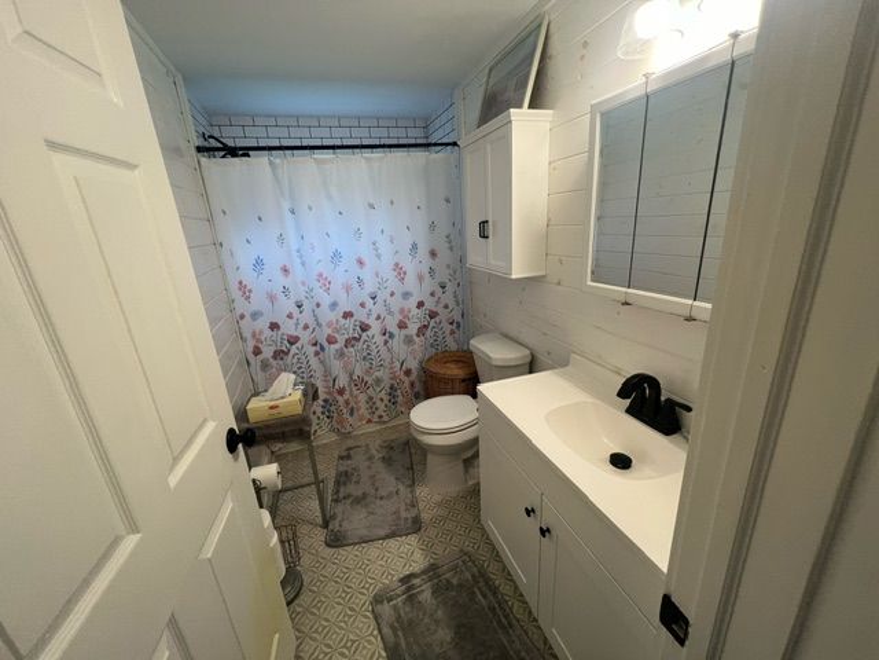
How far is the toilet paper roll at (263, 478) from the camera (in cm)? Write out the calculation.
Edges: (250, 476), (281, 476)
Real size ≈ 12.9 cm
Apparent size = 281 - 250 = 31 px
Focal length ≈ 360 px
Distance = focal length · real size / apparent size = 360 · 12.9 / 31 = 149.8 cm
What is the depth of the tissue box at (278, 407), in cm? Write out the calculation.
Edges: (246, 412), (304, 400)
Real size ≈ 29.3 cm
Apparent size = √((304 - 246)² + (412 - 400)²) = 59 px
Distance = focal length · real size / apparent size = 360 · 29.3 / 59 = 178.8 cm
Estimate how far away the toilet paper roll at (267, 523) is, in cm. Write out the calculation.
Edges: (263, 508), (271, 535)
Real size ≈ 10.1 cm
Apparent size = √((271 - 263)² + (535 - 508)²) = 28 px
Distance = focal length · real size / apparent size = 360 · 10.1 / 28 = 129.9 cm
